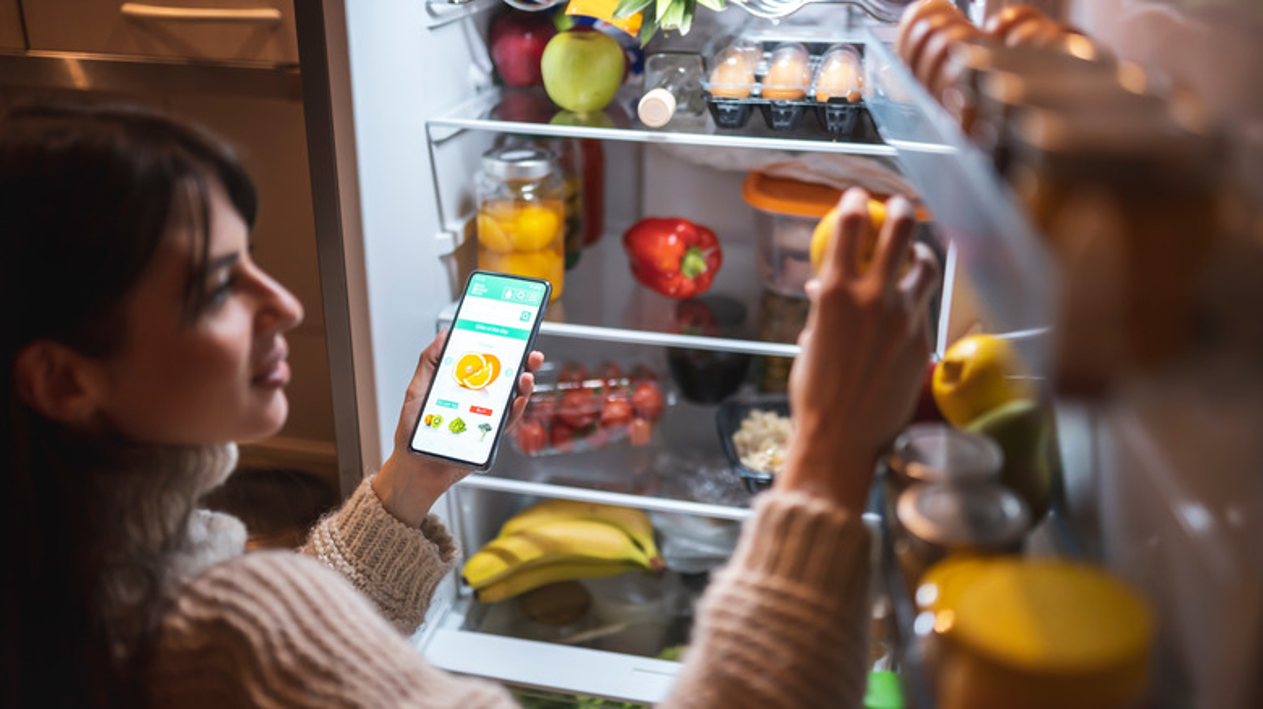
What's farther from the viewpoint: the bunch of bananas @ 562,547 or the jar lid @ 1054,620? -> The bunch of bananas.
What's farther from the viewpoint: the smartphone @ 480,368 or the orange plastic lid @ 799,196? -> The orange plastic lid.
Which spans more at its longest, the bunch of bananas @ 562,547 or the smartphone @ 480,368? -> The bunch of bananas.
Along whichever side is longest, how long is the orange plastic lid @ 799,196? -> 0.5 ft.
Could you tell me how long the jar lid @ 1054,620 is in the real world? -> 0.3 ft.
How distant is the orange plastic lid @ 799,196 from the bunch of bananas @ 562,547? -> 1.3 ft.
